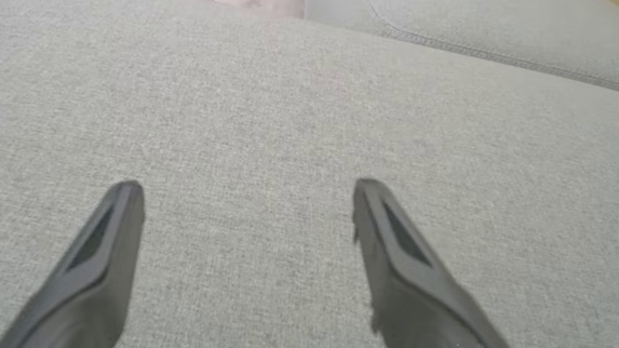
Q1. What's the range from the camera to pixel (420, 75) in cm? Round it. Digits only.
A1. 40

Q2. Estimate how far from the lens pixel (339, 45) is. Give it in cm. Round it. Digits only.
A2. 42

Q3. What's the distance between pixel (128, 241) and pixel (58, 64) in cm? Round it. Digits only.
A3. 25

